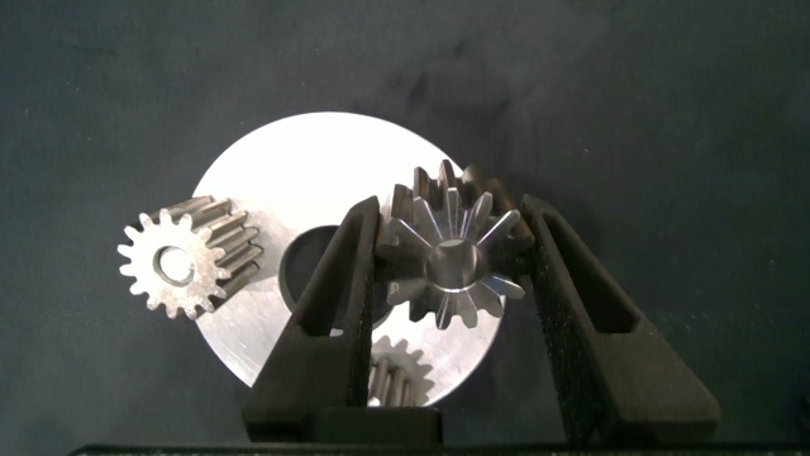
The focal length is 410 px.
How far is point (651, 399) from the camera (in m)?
0.06
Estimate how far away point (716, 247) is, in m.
0.16
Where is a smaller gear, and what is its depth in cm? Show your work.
Position in the image: (193, 253)
Opposite edges: (175, 205), (207, 310)
Apparent size = √((207 − 175)² + (310 − 205)²) = 110 px
Real size ≈ 3.8 cm
Depth = focal length × real size ÷ apparent size = 410 × 3.8 ÷ 110 = 14.2 cm
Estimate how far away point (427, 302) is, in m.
0.10
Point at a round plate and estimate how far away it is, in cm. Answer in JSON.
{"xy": [319, 160], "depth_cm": 15.6}
